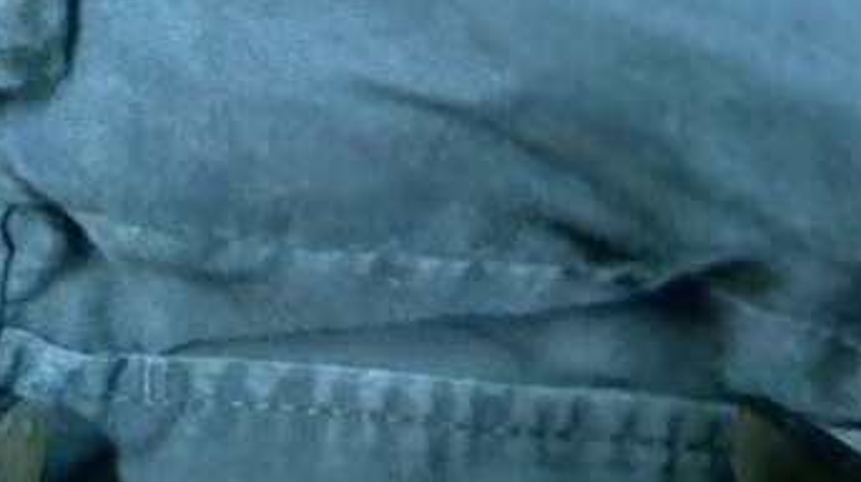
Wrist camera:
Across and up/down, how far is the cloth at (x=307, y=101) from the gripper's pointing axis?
left 0.010 m, up 0.030 m
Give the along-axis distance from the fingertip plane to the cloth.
0.031 m
